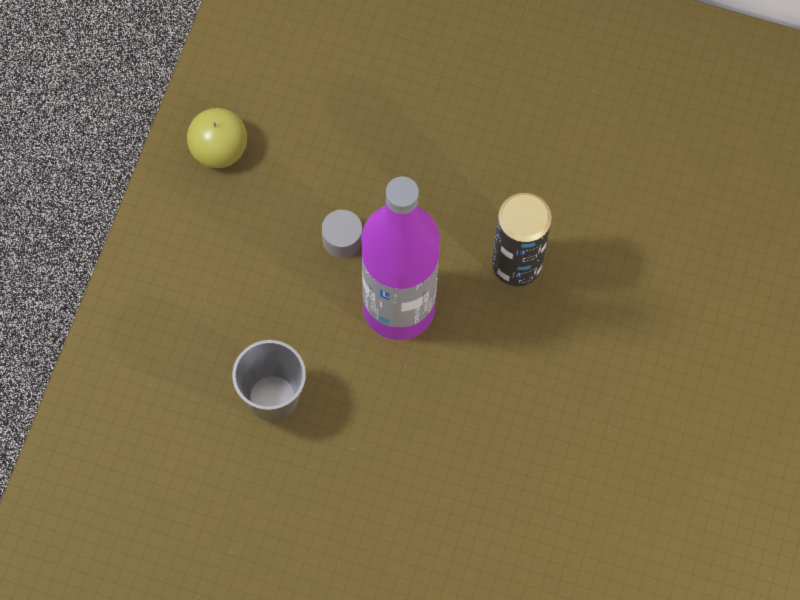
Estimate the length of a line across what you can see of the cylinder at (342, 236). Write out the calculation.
Actual size ≈ 5.0 cm
Edges: (342, 210), (342, 257)
Apparent size = 257 − 210 = 47 px
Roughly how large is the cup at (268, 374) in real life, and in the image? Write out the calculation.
Actual size ≈ 7.8 cm
Edges: (247, 347), (294, 408)
Apparent size = √((294 − 247)² + (408 − 347)²) = 77 px
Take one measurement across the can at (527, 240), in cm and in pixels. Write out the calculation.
Actual size ≈ 5.0 cm
Edges: (496, 236), (546, 243)
Apparent size = √((546 − 496)² + (243 − 236)²) = 50 px
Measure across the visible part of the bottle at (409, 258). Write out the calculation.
Actual size ≈ 7.3 cm
Edges: (362, 258), (438, 258)
Apparent size = 438 − 362 = 76 px
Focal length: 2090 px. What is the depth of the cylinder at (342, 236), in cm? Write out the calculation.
Distance = focal length × actual size / apparent size = 2090 × 5.0 / 47 = 222.3 cm
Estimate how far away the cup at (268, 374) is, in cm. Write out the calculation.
Distance = focal length × actual size / apparent size = 2090 × 7.8 / 77 = 211.7 cm
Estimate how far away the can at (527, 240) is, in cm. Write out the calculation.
Distance = focal length × actual size / apparent size = 2090 × 5.0 / 50 = 209.0 cm
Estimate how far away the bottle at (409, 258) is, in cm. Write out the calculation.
Distance = focal length × actual size / apparent size = 2090 × 7.3 / 76 = 200.8 cm
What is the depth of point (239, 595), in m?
2.086
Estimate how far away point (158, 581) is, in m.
2.090
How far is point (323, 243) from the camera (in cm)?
221.4
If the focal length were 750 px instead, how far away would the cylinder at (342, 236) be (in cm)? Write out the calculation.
Distance = focal length × actual size / apparent size = 750 × 5.0 / 47 = 79.8 cm
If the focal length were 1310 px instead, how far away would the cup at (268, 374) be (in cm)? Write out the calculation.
Distance = focal length × actual size / apparent size = 1310 × 7.8 / 77 = 132.7 cm
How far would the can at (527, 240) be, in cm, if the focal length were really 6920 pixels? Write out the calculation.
Distance = focal length × actual size / apparent size = 6920 × 5.0 / 50 = 692.0 cm
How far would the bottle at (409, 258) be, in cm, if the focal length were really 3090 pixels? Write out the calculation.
Distance = focal length × actual size / apparent size = 3090 × 7.3 / 76 = 296.8 cm
